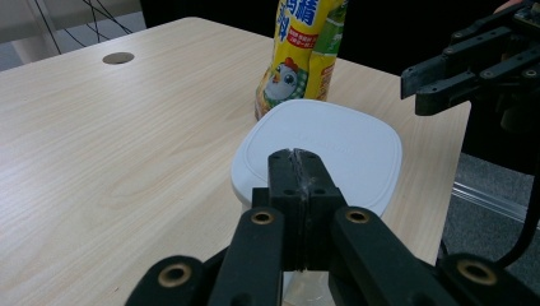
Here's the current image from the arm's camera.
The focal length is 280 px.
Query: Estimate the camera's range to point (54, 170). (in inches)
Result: 10.5 in.
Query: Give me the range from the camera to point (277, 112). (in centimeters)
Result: 15.9 cm.
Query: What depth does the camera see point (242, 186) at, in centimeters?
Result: 10.4 cm.
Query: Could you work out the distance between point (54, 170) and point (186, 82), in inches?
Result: 8.4 in.
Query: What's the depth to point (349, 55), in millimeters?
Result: 974 mm.
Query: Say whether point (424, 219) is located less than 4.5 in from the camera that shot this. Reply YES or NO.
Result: NO.
